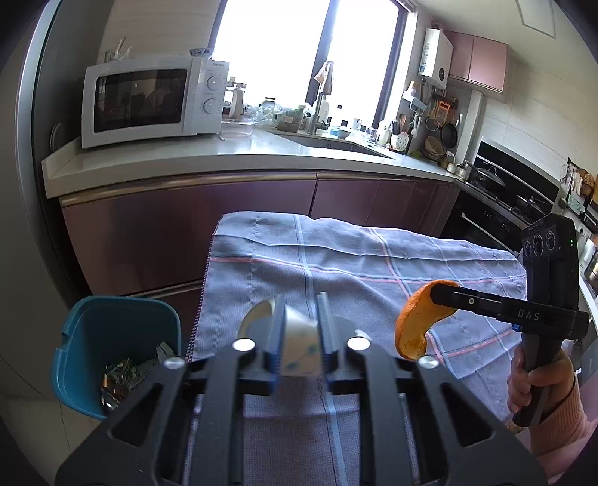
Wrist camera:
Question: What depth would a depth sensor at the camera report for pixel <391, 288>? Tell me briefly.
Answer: That's 34.8 cm.

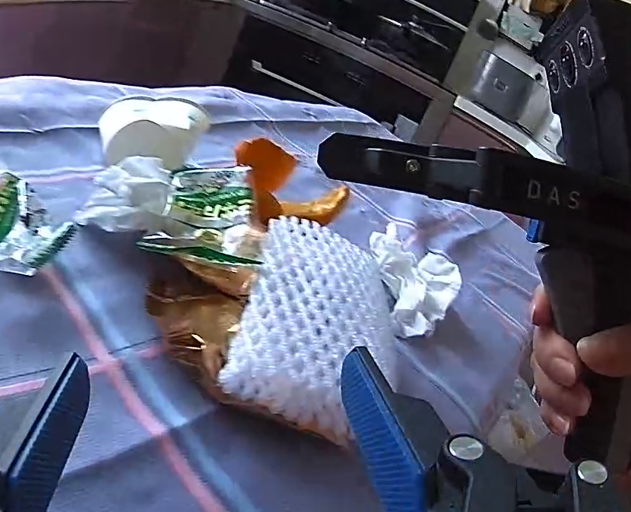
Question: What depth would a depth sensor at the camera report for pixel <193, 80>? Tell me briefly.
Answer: That's 162.9 cm.

